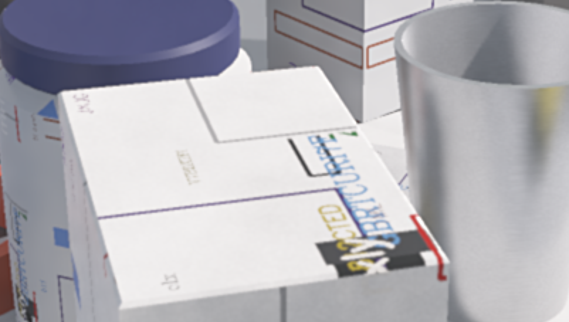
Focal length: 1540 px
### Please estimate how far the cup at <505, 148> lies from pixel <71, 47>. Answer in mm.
Approximately 148 mm.

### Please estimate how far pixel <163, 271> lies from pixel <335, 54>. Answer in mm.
Approximately 456 mm.

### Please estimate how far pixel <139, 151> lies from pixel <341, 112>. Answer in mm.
Approximately 45 mm.

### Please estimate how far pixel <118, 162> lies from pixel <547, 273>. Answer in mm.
Approximately 275 mm.

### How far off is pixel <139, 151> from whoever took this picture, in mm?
Roughly 314 mm from the viewpoint.

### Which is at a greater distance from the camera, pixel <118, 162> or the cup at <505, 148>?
The cup at <505, 148> is further away.

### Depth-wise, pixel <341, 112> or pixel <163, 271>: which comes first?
Pixel <163, 271> is closer.

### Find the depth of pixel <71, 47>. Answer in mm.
Around 476 mm.

